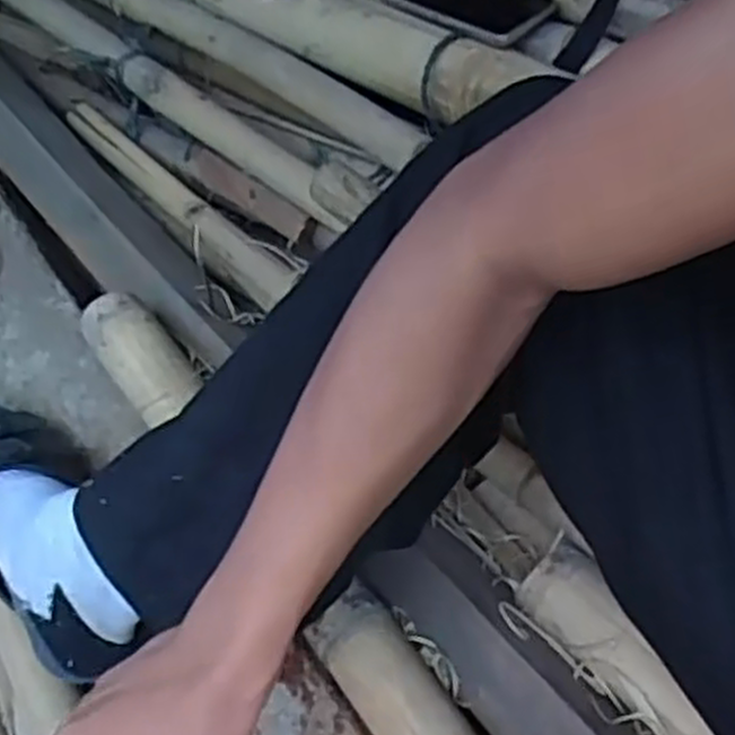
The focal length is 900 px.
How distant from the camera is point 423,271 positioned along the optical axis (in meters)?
0.36

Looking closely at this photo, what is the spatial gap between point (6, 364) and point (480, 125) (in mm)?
485

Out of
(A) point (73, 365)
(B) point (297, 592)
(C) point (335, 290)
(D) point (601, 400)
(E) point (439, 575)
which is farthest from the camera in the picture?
(A) point (73, 365)

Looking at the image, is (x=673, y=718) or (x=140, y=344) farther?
(x=140, y=344)

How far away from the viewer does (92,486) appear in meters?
0.57

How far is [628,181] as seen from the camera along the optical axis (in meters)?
0.30

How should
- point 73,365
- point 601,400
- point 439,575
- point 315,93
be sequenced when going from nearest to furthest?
1. point 601,400
2. point 439,575
3. point 73,365
4. point 315,93

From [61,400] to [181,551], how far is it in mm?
260

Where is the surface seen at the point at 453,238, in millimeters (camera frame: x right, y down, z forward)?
(34, -50, 354)

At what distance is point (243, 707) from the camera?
15.90 inches

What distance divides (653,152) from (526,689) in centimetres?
35.4

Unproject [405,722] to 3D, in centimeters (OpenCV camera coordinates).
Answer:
(2.3, 20.6, 51.6)

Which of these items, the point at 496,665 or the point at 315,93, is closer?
the point at 496,665

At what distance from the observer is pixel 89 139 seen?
99.1cm

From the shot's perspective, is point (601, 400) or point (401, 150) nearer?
point (601, 400)

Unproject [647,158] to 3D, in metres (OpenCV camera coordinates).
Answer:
(0.090, -0.067, 0.290)

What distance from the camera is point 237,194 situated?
0.90 metres

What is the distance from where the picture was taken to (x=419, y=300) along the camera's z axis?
35.9 cm

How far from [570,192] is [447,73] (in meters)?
0.52

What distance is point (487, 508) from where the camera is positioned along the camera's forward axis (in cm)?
70.2

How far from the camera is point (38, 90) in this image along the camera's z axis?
104.7 centimetres

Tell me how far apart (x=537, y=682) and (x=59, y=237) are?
1.801 feet

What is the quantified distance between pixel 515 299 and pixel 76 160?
66.4cm
